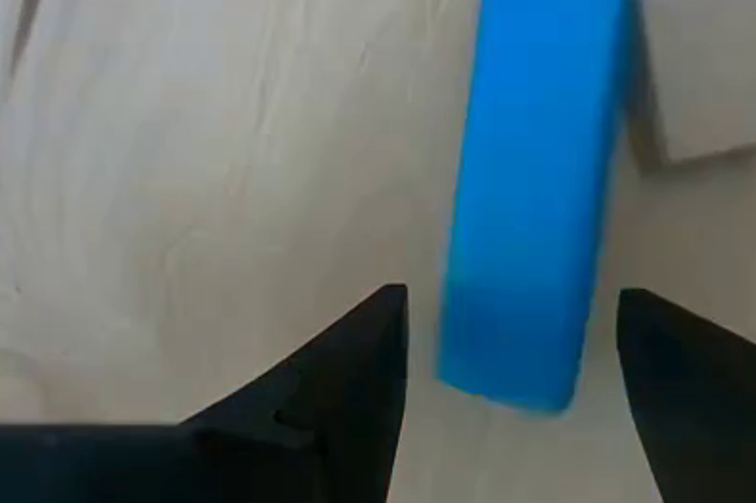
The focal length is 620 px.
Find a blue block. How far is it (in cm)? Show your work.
Position in the image: (533, 182)
Edge pixels: (459, 170), (605, 189)
Apparent size = sqrt((605 - 459)^2 + (189 - 170)^2) = 147 px
Real size ≈ 2.3 cm
Distance from the camera = focal length * real size / apparent size = 620 * 2.3 / 147 = 9.7 cm
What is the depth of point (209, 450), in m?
0.039
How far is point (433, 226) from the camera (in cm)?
12.4
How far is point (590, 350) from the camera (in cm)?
13.1
